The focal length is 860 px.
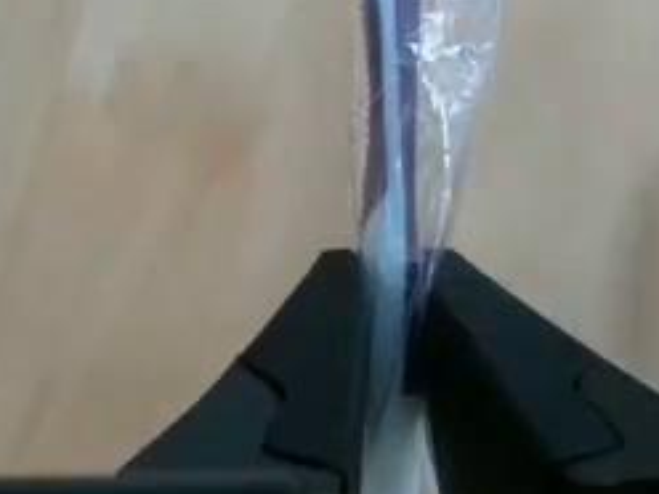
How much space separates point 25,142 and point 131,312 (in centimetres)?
4.0

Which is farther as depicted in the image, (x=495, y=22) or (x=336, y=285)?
(x=495, y=22)

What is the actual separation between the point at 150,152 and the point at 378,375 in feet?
0.319

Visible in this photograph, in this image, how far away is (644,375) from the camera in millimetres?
195

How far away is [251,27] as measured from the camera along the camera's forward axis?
187mm

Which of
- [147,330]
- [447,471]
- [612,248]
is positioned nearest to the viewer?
[447,471]

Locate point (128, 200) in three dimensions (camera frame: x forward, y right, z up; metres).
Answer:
(0.176, -0.041, 0.010)

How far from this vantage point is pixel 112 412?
17.1 cm

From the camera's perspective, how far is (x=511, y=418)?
6.8 centimetres

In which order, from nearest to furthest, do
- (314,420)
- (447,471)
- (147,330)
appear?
1. (314,420)
2. (447,471)
3. (147,330)

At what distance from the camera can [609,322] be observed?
19.5 cm

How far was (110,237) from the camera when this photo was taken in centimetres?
17.4

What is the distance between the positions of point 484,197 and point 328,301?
11.0 centimetres

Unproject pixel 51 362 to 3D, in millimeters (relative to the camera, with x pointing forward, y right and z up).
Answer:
(169, -53, -22)

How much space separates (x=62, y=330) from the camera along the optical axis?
170 mm

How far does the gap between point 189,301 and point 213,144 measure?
0.108ft

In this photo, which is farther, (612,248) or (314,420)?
(612,248)

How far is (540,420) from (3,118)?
0.457ft

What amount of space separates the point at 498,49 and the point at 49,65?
0.101 metres

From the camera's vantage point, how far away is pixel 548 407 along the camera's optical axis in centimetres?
6.7

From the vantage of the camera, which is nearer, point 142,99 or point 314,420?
point 314,420

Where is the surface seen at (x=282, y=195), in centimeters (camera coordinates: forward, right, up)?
(18.3, -1.0, 1.1)

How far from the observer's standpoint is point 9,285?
169 millimetres
